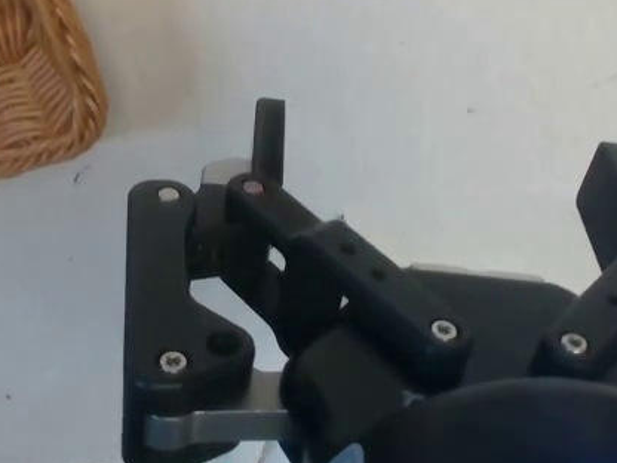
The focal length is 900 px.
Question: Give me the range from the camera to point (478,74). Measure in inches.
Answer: approx. 19.4 in

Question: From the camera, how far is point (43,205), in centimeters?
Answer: approx. 54.1 cm

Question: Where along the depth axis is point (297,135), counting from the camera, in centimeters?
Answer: approx. 51.3 cm

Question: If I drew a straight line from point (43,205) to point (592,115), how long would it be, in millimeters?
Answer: approx. 322 mm

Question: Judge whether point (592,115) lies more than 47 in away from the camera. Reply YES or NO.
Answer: NO

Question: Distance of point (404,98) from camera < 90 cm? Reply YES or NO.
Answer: YES

